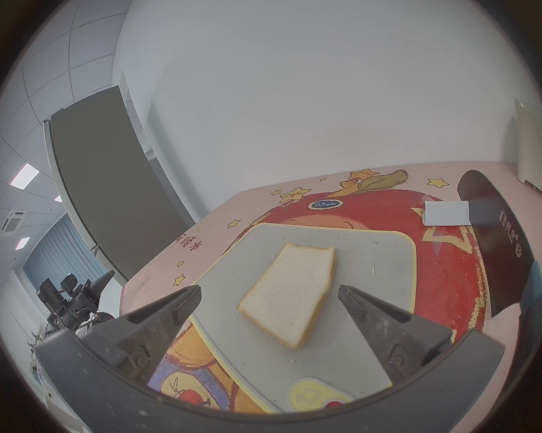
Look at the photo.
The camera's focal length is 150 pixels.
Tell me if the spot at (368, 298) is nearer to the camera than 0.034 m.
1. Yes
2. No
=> 2
